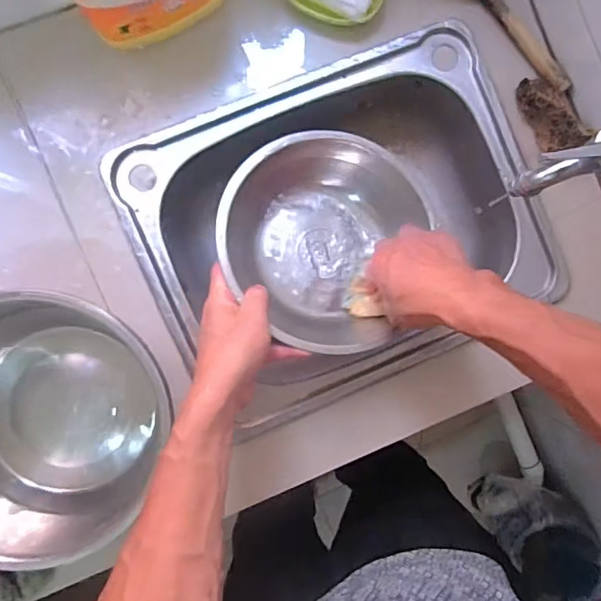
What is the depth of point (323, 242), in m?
0.54
